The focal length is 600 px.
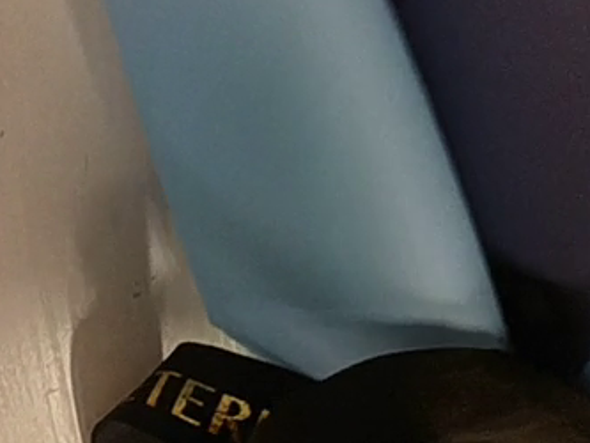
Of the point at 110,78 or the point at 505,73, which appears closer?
the point at 505,73

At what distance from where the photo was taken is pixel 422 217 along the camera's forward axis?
91mm

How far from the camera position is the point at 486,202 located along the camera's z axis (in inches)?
3.69

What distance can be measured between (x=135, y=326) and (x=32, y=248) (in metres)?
0.032

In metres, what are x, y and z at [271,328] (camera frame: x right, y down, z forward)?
(-0.004, 0.021, 0.117)

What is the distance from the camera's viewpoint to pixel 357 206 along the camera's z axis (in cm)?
9.1

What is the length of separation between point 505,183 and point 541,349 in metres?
0.036

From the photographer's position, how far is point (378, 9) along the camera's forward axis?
0.257 feet

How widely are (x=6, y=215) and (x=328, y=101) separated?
0.081 metres

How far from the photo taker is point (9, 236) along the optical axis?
0.125m

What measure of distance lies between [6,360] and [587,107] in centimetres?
13.1

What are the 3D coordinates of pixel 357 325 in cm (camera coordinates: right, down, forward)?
(1.1, 1.8, 10.5)

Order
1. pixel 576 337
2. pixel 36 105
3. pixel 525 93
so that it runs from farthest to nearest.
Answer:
pixel 36 105 > pixel 576 337 > pixel 525 93

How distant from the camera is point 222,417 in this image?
4.65 inches

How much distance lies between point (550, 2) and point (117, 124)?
9.7cm

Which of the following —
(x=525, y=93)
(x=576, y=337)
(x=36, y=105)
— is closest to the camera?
(x=525, y=93)

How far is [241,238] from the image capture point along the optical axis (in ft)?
0.352

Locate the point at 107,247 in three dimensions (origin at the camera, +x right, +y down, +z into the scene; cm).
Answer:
(-4.4, 0.6, 13.7)

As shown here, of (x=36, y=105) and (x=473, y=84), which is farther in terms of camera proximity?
(x=36, y=105)

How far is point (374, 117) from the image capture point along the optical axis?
0.083m

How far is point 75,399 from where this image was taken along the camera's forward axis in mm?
140

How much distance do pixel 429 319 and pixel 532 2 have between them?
5.5 cm

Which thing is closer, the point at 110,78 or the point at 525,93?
the point at 525,93
